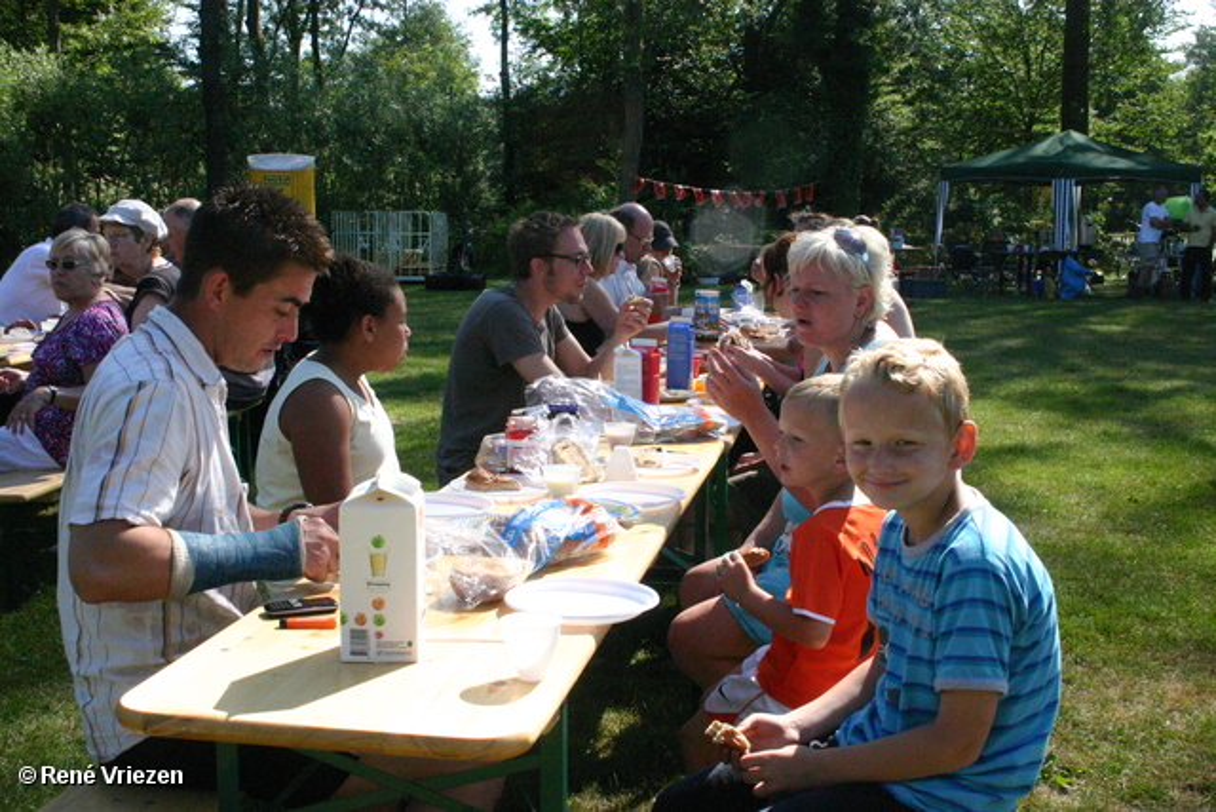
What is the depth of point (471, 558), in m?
2.245
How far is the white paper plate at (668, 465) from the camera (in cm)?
343.6
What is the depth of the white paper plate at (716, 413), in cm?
448.2
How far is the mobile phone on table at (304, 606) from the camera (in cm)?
207.8
